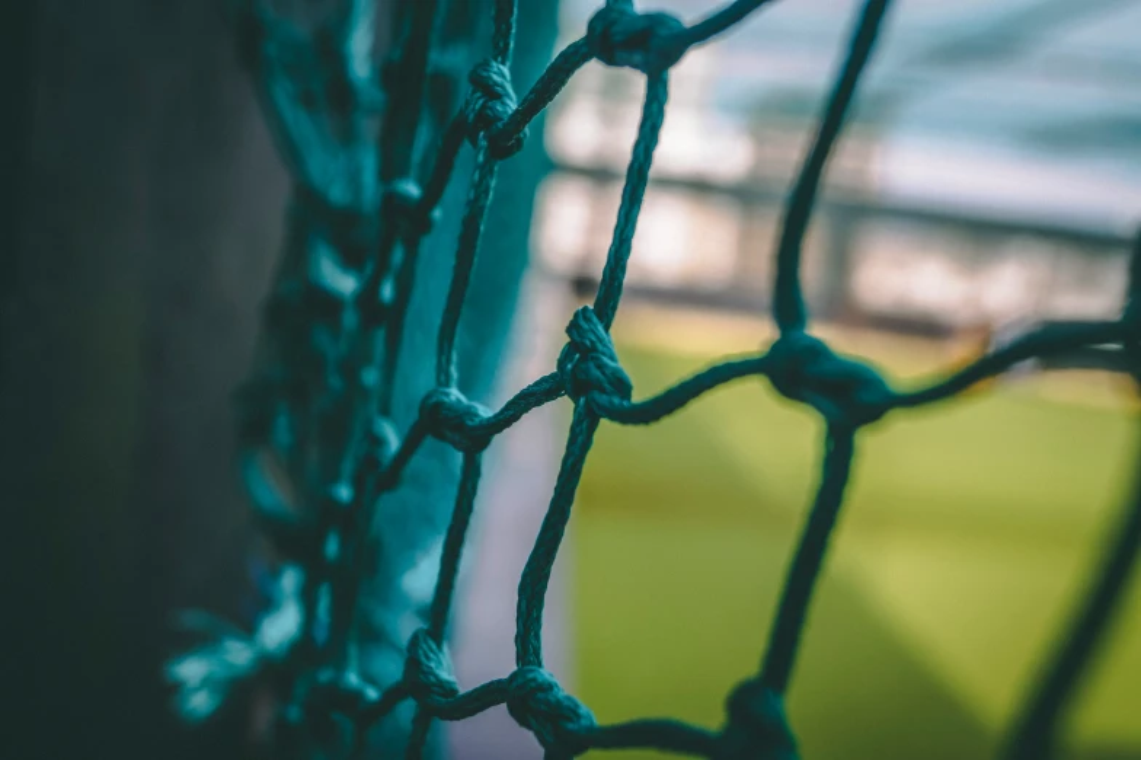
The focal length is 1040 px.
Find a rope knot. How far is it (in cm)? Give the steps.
Location: (827, 380)
Opposite edges: (769, 350), (887, 411)
Size in pixels = √((887 - 769)² + (411 - 350)²) = 133 px
True size ≈ 1.2 cm
Distance from the camera = focal length · true size / size in pixels = 1040 · 1.2 / 133 = 9.4 cm
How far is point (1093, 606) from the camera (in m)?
0.078
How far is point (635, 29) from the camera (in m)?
0.107
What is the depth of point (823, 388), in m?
0.094
